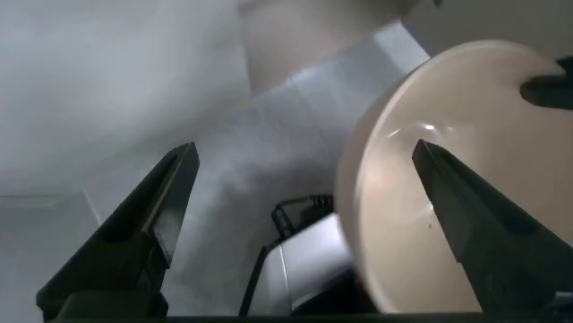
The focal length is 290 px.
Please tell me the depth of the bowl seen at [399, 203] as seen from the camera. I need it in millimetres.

roughly 204 millimetres

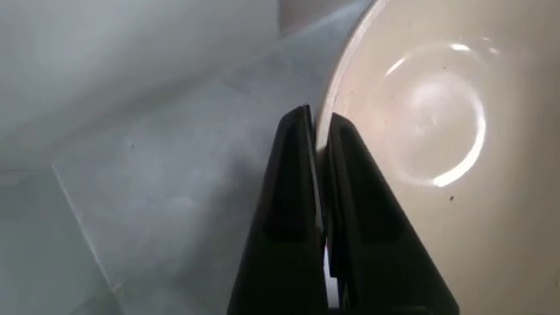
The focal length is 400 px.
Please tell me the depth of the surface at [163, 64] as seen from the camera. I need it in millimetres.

roughly 458 millimetres

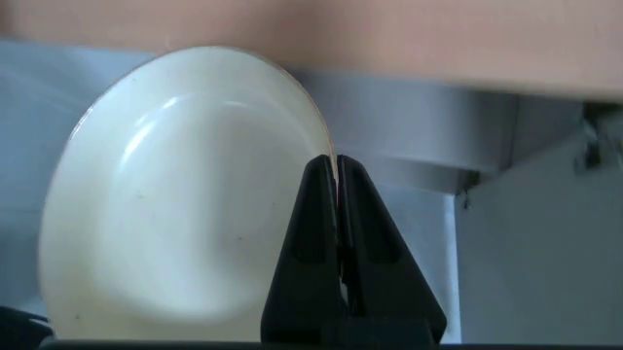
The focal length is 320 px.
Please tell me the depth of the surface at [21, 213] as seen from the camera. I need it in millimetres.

roughly 632 millimetres

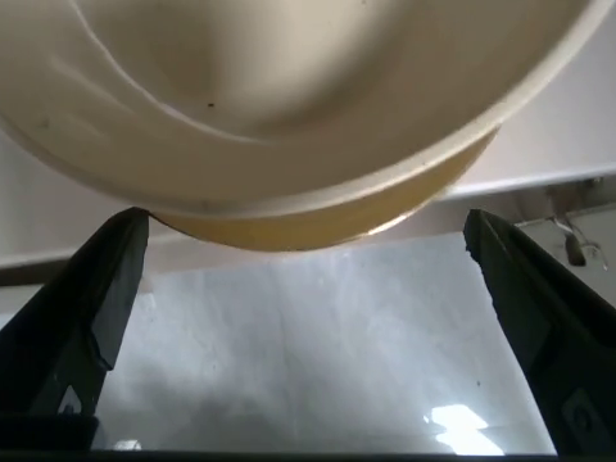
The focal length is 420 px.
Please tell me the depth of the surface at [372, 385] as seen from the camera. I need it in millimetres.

roughly 563 millimetres

